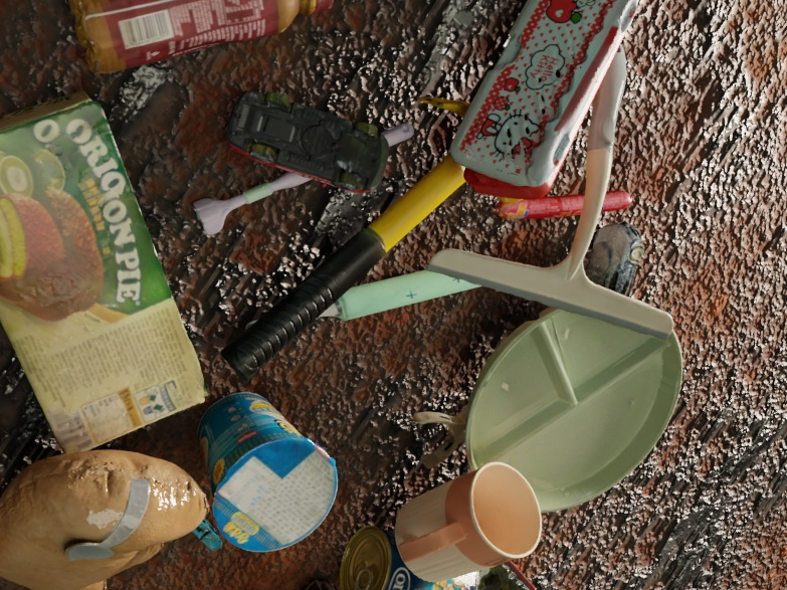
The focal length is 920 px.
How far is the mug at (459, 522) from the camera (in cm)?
80.1
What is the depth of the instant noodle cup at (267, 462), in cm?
73.5
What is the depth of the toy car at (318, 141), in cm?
68.5
